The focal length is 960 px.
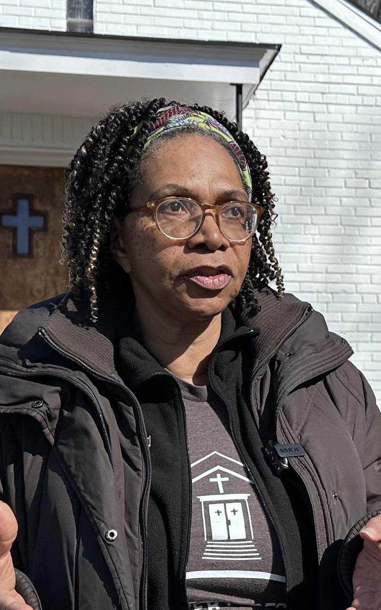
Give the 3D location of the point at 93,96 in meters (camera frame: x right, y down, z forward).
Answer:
(-0.79, -1.69, 7.89)

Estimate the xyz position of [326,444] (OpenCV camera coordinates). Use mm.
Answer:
(257, 263, 1799)

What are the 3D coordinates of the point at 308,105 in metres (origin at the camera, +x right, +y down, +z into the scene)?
(1.06, -1.79, 8.72)

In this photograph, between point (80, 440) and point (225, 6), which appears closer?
point (80, 440)

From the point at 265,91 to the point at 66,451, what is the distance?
740 centimetres

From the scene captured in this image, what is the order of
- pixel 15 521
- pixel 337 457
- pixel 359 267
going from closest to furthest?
pixel 15 521 → pixel 337 457 → pixel 359 267

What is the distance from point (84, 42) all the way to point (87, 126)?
3.94 ft

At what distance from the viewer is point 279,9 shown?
8890 mm

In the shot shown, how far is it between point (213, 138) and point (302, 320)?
0.43m

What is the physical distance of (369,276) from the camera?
8.55 m

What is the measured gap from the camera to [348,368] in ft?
6.60

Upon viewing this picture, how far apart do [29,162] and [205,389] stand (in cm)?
696

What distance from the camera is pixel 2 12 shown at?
851 centimetres

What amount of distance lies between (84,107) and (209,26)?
4.87ft

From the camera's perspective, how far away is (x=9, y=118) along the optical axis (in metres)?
8.29

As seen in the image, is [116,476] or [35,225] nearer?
[116,476]

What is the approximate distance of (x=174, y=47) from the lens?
24.1ft

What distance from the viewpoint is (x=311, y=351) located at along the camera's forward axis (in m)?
1.94

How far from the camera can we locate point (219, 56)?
744cm

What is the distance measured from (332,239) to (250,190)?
652cm

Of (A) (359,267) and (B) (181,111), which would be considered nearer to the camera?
(B) (181,111)

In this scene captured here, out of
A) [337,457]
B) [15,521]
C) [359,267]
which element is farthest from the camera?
[359,267]

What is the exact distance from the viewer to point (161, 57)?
292 inches
